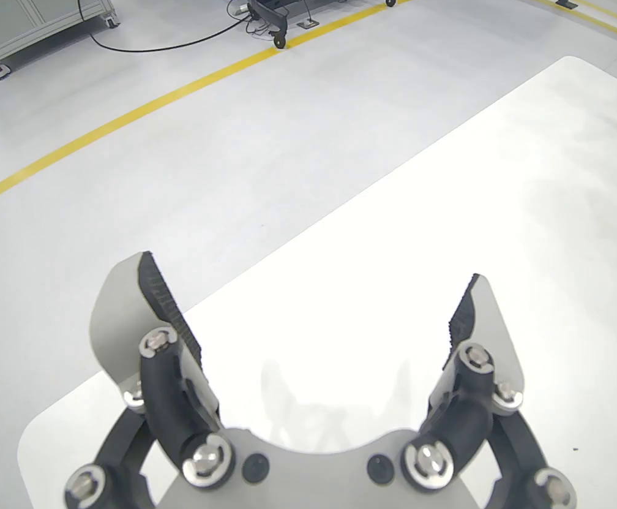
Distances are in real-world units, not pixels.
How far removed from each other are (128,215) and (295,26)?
1.714 meters

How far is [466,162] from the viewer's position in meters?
0.382

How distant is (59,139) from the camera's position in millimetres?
1472

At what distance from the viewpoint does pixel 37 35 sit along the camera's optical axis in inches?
75.01

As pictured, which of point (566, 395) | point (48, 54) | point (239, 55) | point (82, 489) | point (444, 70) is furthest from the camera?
point (48, 54)

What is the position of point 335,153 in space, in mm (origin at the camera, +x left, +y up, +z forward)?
(-118, 447, 1302)

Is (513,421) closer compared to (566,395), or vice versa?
(513,421)

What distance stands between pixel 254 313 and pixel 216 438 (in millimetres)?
227

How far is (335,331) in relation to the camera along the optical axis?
0.274 m

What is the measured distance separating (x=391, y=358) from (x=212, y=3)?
301.8cm

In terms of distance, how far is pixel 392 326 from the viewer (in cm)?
27.5

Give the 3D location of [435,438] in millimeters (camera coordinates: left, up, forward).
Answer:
(-27, -39, 59)

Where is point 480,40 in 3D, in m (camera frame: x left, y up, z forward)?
(-1.096, 1.374, 1.775)

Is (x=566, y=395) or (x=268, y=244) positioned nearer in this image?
(x=566, y=395)

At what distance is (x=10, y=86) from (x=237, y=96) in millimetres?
1623

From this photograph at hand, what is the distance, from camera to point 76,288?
3.338ft

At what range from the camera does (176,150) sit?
1.371 meters

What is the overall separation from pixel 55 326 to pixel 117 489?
1.195 metres

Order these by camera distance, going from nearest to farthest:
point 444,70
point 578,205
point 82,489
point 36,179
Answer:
point 82,489, point 578,205, point 36,179, point 444,70

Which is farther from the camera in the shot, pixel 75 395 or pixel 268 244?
pixel 268 244

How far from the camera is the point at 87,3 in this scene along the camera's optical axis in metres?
2.055

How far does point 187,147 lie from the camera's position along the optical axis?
1381mm

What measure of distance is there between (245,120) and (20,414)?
140.4 centimetres
